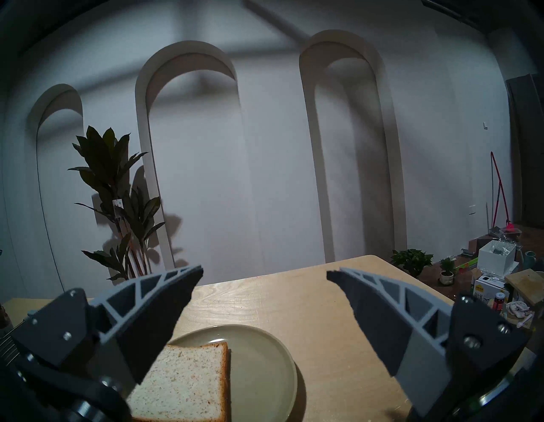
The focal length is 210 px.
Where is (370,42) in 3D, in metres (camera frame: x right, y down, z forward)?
(0.894, -1.495, 1.556)

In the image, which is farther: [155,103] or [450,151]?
[450,151]

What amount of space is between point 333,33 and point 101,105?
2019 mm

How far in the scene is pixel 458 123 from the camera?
67.25 inches

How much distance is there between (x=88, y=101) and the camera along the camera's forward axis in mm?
1366

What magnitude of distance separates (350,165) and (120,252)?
6.393ft

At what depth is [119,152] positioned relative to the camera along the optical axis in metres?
1.27

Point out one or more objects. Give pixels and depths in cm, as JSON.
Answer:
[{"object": "olive-green plate", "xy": [264, 359], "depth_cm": 24.2}]

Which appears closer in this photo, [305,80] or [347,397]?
[347,397]

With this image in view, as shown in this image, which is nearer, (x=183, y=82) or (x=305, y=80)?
(x=183, y=82)

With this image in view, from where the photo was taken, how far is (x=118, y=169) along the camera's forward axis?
4.401ft

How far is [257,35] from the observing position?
1466mm

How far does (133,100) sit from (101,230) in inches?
41.23

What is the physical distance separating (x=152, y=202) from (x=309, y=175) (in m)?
1.19

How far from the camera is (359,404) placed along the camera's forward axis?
16.9cm

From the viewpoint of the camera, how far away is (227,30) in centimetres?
143.7

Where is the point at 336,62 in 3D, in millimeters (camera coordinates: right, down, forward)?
(620, -1368, 1736)

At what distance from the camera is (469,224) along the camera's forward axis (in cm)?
183.7
